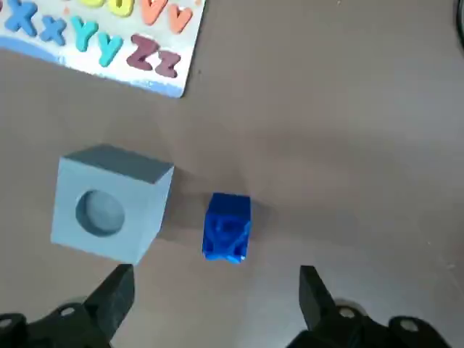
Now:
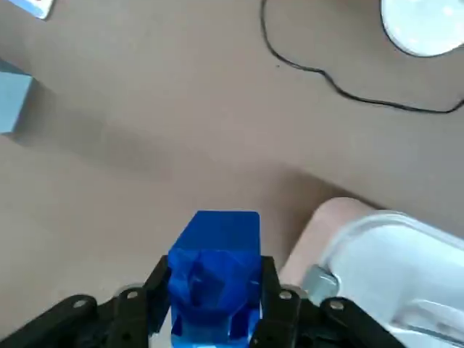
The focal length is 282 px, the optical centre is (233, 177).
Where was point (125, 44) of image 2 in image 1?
[279, 100]
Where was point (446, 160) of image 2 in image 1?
out of view
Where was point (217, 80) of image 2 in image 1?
[400, 115]
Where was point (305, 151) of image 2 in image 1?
out of view
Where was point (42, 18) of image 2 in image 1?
[179, 96]
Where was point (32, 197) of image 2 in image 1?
[192, 294]
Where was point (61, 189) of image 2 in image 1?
[223, 280]
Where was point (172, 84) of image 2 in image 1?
[343, 134]
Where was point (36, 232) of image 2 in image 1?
[201, 329]
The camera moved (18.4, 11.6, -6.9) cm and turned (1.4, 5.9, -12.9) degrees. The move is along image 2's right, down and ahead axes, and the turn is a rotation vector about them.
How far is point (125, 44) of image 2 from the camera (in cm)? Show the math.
In image 1: (279, 100)
Lens distortion: small
Corrected for the turn = (279, 100) rotated by (-1.4, -5.9, 12.9) degrees = (265, 117)
Disparity in x = 265 − 125 = 140 px
Pixels from centre = 265 − 233 = 32 px
Depth = (focal length × move right − pixels from centre × move ahead) ÷ disparity = (282 × 18.4 − 32 × (-6.9)) ÷ 140 = (5188.8 − (-220.8)) ÷ 140 = 5409.6 ÷ 140 = 38.6 cm
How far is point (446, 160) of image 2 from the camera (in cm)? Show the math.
In image 1: out of view, so can't triangulate
Depth ≈ 42.4 cm
